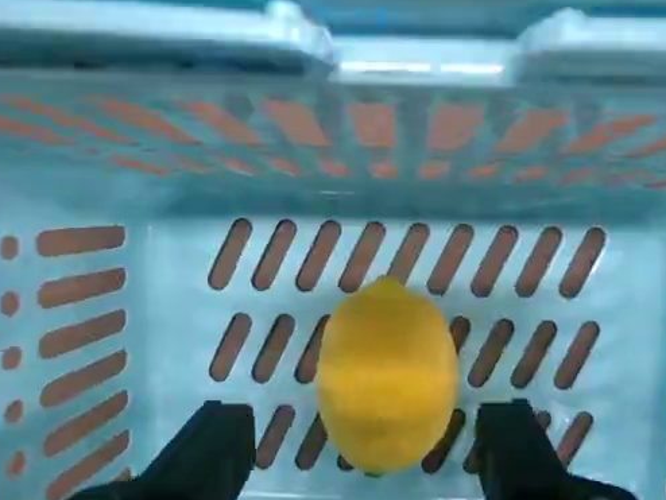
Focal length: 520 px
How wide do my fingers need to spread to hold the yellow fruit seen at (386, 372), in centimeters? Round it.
~6 cm.
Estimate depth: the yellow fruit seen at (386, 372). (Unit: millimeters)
~207 mm.
